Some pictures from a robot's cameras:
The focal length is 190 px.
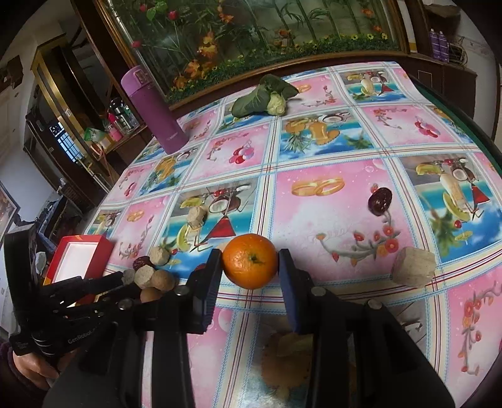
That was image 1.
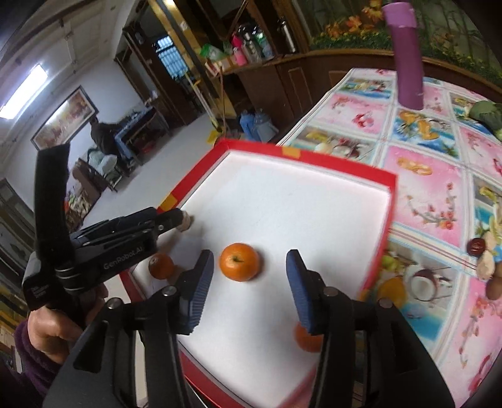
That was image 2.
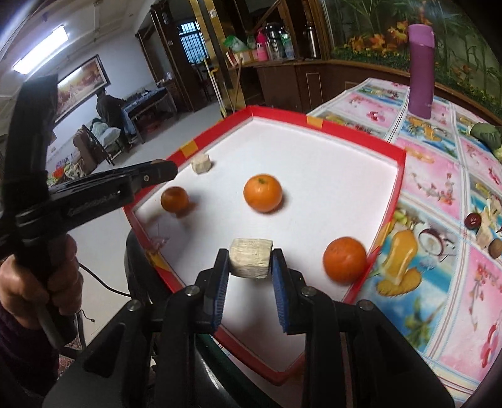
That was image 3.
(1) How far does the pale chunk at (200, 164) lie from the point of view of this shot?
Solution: I'd estimate 9.3 inches.
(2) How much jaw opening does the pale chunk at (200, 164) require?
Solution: Something like 1.0 inches.
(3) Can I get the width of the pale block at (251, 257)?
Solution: Best guess: 1.0 inches.
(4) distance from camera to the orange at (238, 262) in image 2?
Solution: Close to 6.2 inches.
